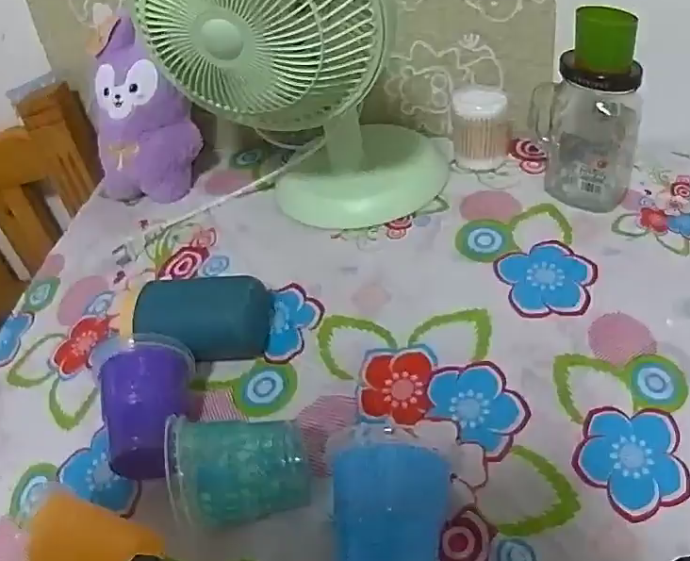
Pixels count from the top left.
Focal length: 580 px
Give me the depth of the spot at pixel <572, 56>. Roughly 0.451 m.
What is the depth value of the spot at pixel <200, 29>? Roughly 0.388 m.
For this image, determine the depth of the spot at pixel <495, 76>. Roughly 0.590 m.
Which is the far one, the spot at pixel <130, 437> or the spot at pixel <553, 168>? The spot at pixel <553, 168>.
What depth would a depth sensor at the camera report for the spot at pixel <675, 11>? Roughly 0.484 m.
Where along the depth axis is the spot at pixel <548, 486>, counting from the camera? Roughly 0.323 m.
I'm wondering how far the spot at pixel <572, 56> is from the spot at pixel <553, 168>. Roughly 0.110 m.
